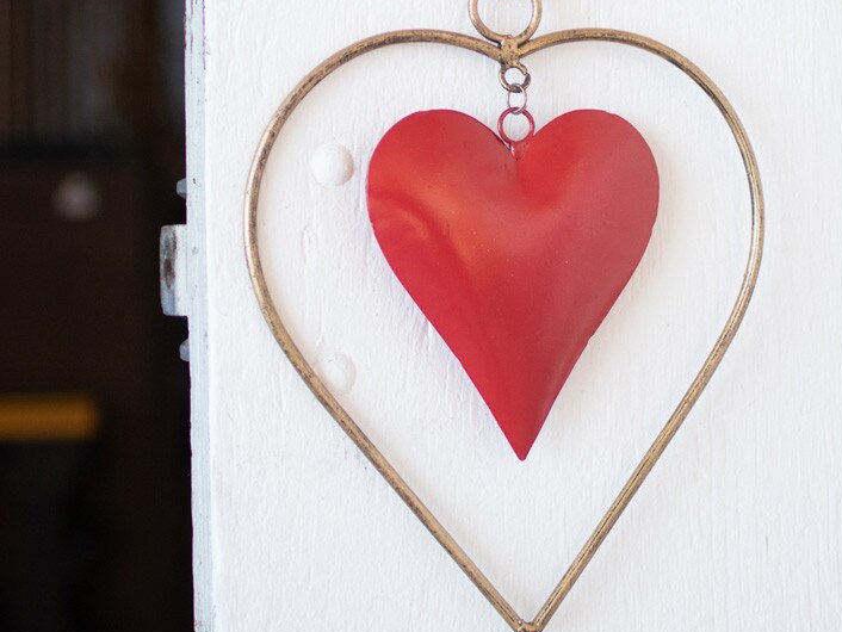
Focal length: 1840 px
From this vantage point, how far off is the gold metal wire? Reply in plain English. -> Along the camera's viewing axis, the gold metal wire is 0.555 m out.
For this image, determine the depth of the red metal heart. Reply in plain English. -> The camera is separated from the red metal heart by 0.558 m.
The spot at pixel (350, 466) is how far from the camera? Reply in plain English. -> The distance between the lens and the spot at pixel (350, 466) is 0.567 m.
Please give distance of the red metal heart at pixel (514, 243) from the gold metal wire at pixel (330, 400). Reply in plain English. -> The straight-line distance between the red metal heart at pixel (514, 243) and the gold metal wire at pixel (330, 400) is 0.073 m.
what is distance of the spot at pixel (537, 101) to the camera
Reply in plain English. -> The spot at pixel (537, 101) appears at a camera distance of 0.582 m.
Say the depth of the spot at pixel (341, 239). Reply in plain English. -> Looking through the camera, the spot at pixel (341, 239) is about 0.567 m away.
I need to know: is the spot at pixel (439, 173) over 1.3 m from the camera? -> No.
